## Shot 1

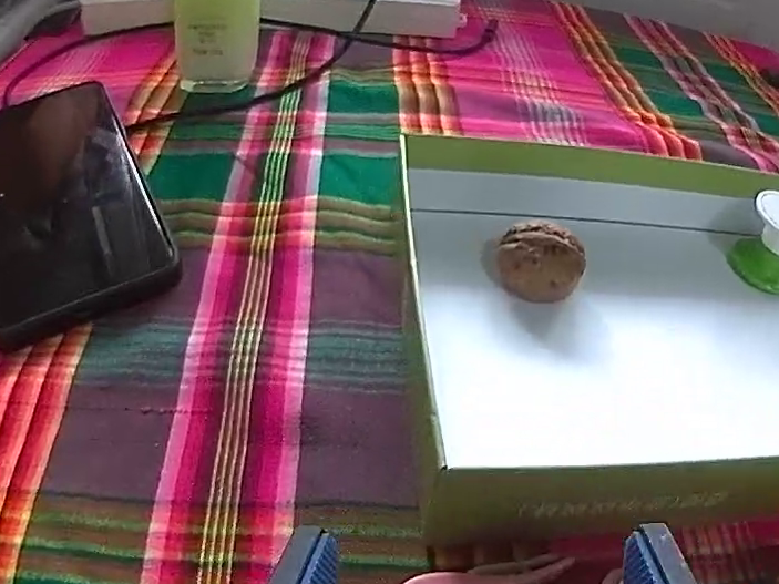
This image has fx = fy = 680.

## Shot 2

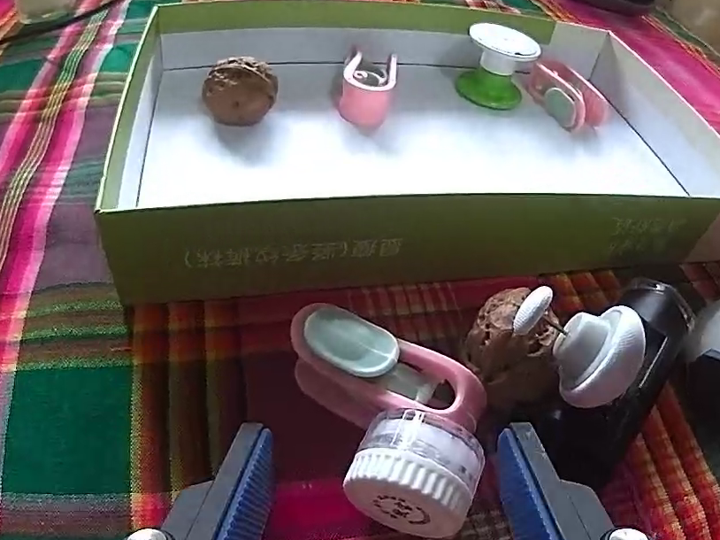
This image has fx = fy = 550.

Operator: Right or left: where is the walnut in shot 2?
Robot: Left.
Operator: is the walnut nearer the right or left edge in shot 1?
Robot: Right.
